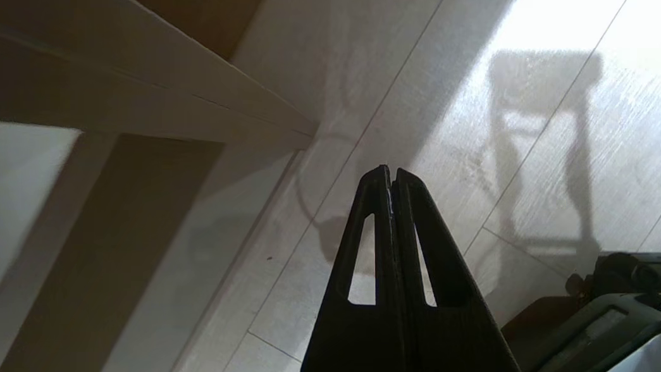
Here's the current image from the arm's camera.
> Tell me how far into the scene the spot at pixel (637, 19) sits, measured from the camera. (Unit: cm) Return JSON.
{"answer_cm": 49.3}
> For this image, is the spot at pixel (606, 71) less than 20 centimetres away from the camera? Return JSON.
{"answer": false}
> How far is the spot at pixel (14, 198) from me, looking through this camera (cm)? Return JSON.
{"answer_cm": 12.4}
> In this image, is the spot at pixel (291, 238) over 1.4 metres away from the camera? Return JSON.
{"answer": false}
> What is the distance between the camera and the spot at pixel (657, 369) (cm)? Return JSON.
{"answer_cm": 28.8}
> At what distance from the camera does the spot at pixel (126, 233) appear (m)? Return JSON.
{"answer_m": 0.491}
